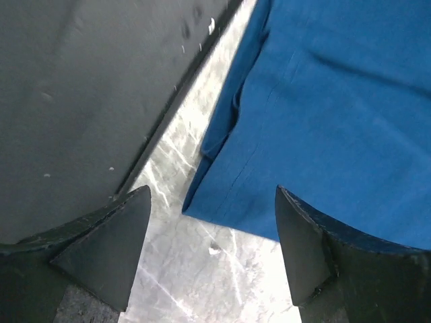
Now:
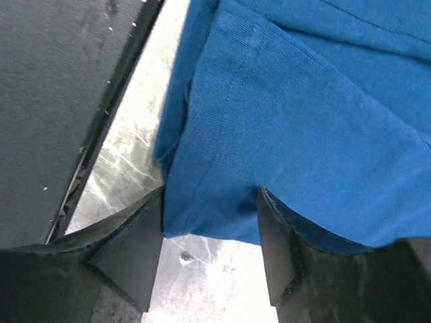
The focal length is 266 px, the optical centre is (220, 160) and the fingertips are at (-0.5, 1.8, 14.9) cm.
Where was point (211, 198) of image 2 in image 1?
[245, 192]
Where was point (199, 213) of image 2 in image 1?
[232, 206]
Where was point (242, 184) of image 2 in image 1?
[273, 181]
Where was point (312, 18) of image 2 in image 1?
[337, 51]
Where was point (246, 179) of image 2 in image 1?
[276, 177]
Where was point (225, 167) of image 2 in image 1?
[260, 166]
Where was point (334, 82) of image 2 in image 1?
[352, 103]
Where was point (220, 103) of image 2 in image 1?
[261, 110]
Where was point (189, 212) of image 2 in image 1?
[224, 204]
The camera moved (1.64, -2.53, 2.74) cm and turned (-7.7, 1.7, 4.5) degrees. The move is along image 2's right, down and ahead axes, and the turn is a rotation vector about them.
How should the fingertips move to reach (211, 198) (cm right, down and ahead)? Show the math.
Same point in image 1: (245, 192)
Lens distortion: small
Without the rotation = (245, 192) rotated by (7.7, -1.7, -4.5) degrees = (238, 154)
Disparity in y = 154 - 198 = -44 px
Pixels from centre = 154 - 160 = -6 px
Depth = (focal length * move down - pixels from centre * move ahead) / disparity = (266 * (-2.53) - (-6) * 2.74) / (-44) = (-672.98 - (-16.44)) / (-44) = -656.54 / (-44) = 14.9 cm
Right of the camera = (x - centre x) * depth / focal length = (211 - 220) * 14.9 / 266 = -0.5 cm
Down from the camera = (y - centre y) * depth / focal length = (198 - 160) * 14.9 / 266 = 2.1 cm
Offset = (right, down, depth) - fingertips = (-0.5, 2.1, 14.9) - (-0.5, 1.8, 14.9) = (0.0, 0.3, 0.0) cm
Would closing now pinch that exact spot? yes
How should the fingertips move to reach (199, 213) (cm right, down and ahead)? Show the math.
Same point in image 1: (232, 206)
Lens distortion: small
Without the rotation = (232, 206) rotated by (7.7, -1.7, -4.5) degrees = (226, 169)
Disparity in y = 169 - 213 = -44 px
Pixels from centre = 169 - 160 = 9 px
Depth = (focal length * move down - pixels from centre * move ahead) / disparity = (266 * (-2.53) - 9 * 2.74) / (-44) = (-672.98 - 24.66) / (-44) = -697.64 / (-44) = 15.9 cm
Right of the camera = (x - centre x) * depth / focal length = (199 - 220) * 15.9 / 266 = -1.3 cm
Down from the camera = (y - centre y) * depth / focal length = (213 - 160) * 15.9 / 266 = 3.2 cm
Offset = (right, down, depth) - fingertips = (-1.3, 3.2, 15.9) - (-0.5, 1.8, 14.9) = (-0.8, 1.4, 1.0) cm
Would closing now pinch that exact spot? maybe
